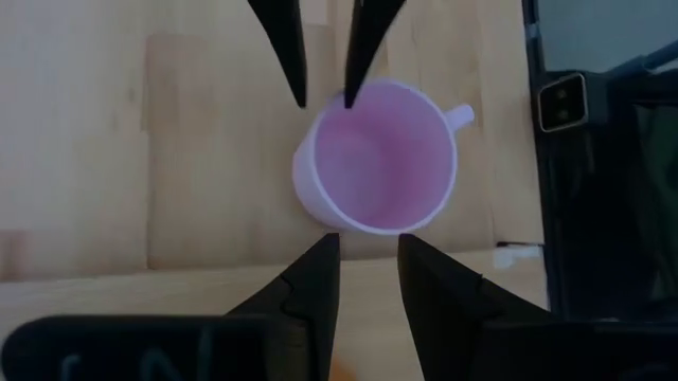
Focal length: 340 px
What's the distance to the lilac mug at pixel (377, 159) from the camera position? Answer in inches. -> approx. 10.2 inches
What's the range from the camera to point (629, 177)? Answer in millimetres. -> approx. 581 millimetres
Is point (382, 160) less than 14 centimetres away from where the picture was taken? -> no
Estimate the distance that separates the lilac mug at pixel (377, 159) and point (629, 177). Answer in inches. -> approx. 22.3 inches
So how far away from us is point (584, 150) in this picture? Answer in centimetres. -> approx. 29.4 centimetres
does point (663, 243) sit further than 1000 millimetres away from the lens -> no
